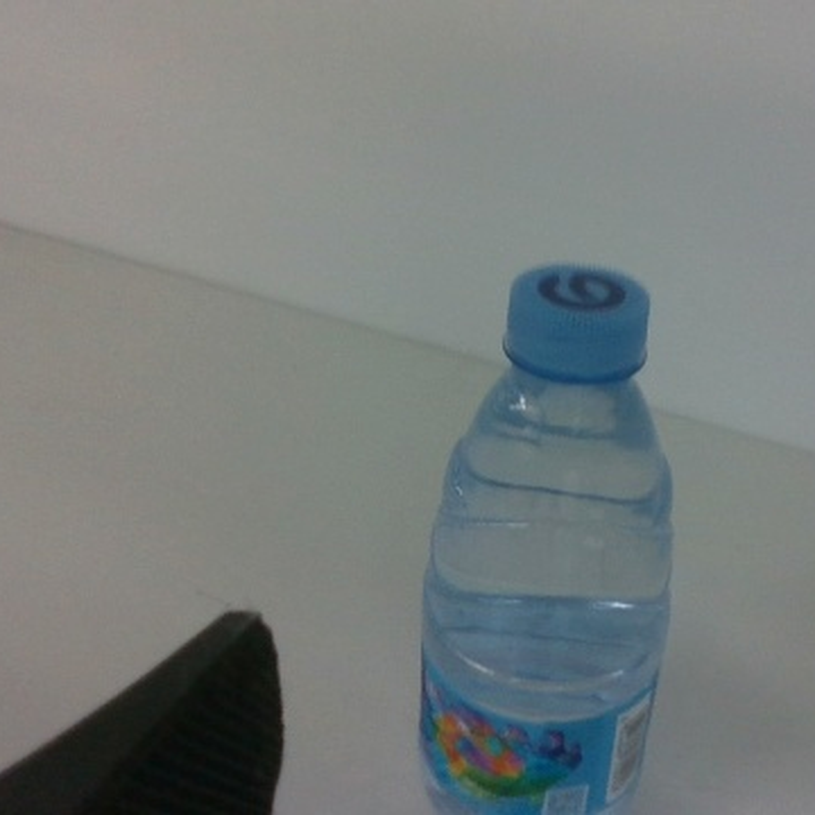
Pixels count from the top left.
Along where the gripper points, the separation between its tips and the bottle is 4.6 inches.
